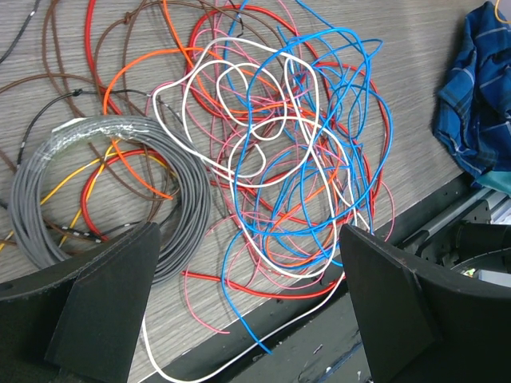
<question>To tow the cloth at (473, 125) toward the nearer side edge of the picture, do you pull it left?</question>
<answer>no</answer>
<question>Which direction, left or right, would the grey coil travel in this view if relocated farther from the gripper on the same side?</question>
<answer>left</answer>
